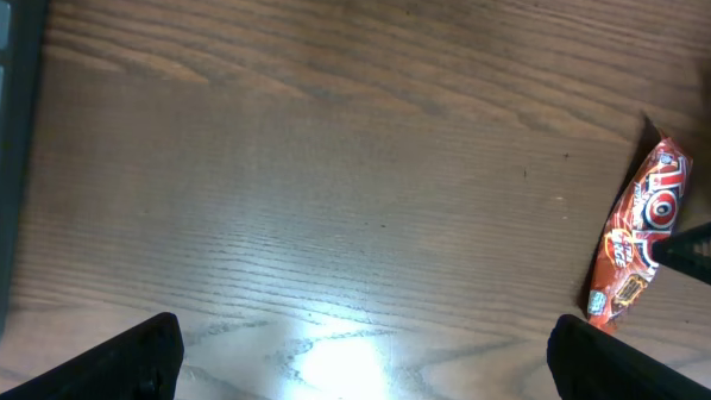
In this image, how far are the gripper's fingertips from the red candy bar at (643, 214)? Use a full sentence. The Euclidean distance from the gripper fingertips to the red candy bar at (643, 214) is 32.7 centimeters.
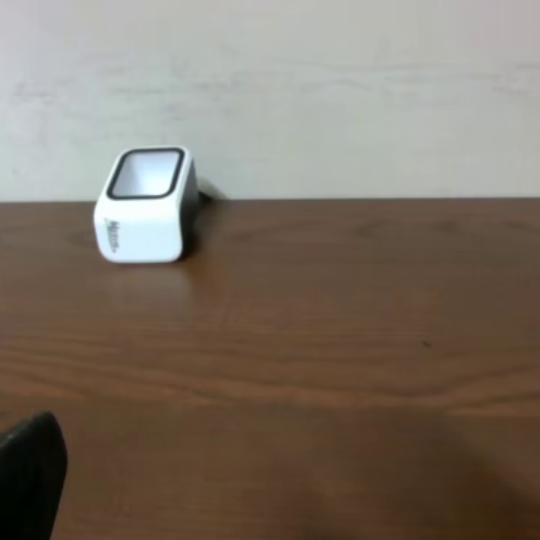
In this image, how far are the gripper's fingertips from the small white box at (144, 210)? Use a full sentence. The Euclidean distance from the gripper fingertips to the small white box at (144, 210) is 41.8 centimeters.
